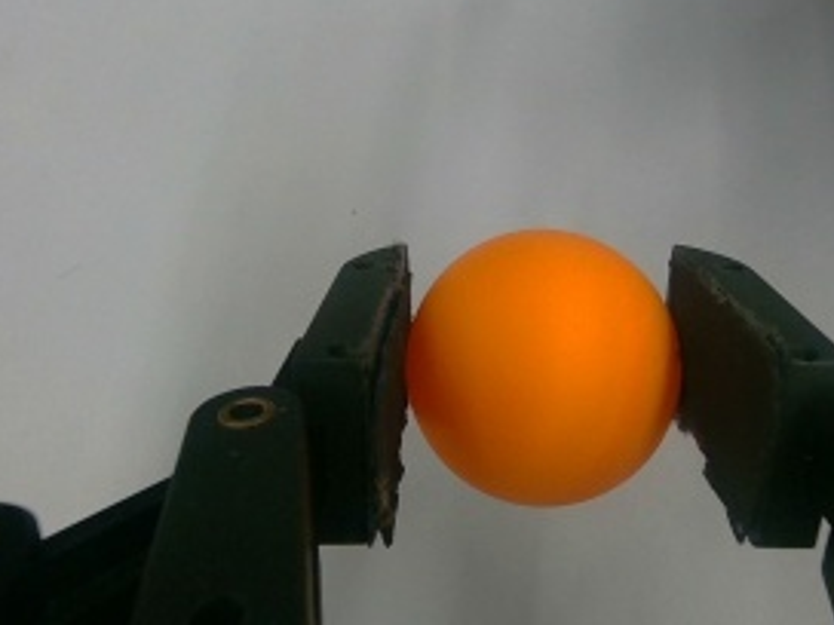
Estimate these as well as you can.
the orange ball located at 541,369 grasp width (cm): 3.3
